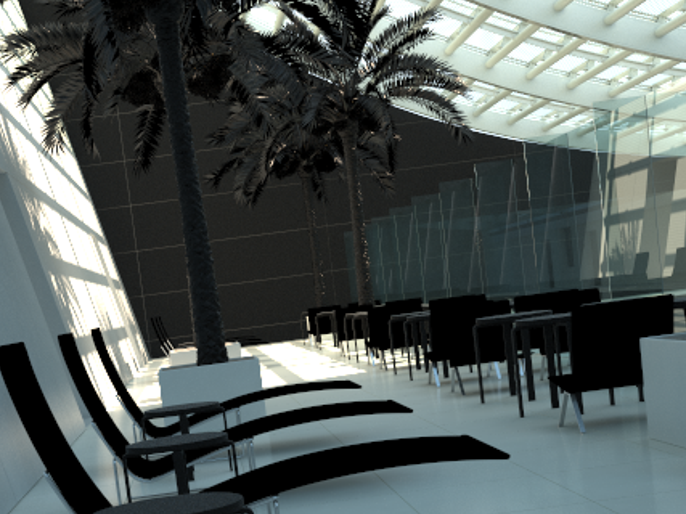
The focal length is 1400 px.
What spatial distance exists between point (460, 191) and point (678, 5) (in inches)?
255

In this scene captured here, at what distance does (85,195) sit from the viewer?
119 ft

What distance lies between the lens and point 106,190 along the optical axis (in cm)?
3848

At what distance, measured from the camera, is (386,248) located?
31.0m

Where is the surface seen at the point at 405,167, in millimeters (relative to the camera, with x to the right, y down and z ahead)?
(1660, -2355, 39364)

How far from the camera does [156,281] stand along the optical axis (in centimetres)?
3853

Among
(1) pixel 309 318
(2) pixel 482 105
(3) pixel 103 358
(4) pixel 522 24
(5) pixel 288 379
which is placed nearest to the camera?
(3) pixel 103 358

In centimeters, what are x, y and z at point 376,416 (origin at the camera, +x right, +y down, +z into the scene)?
(31, 148, 1297)

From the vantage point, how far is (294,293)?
38933 millimetres

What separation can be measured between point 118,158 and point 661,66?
15.3 metres

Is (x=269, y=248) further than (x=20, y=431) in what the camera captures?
Yes

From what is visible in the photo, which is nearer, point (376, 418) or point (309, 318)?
point (376, 418)

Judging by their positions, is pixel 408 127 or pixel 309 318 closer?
pixel 309 318

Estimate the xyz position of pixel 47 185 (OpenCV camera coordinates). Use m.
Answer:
(-5.02, -1.22, 23.92)

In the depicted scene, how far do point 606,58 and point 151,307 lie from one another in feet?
47.4

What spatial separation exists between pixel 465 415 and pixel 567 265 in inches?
201

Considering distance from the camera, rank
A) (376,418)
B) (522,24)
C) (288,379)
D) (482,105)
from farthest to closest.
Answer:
(482,105), (522,24), (288,379), (376,418)

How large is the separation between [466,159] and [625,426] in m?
29.9

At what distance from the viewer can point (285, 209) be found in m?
39.0

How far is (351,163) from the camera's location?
90.7ft

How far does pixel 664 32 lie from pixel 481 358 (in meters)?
14.4

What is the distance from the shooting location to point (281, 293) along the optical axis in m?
38.9

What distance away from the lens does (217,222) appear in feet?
127
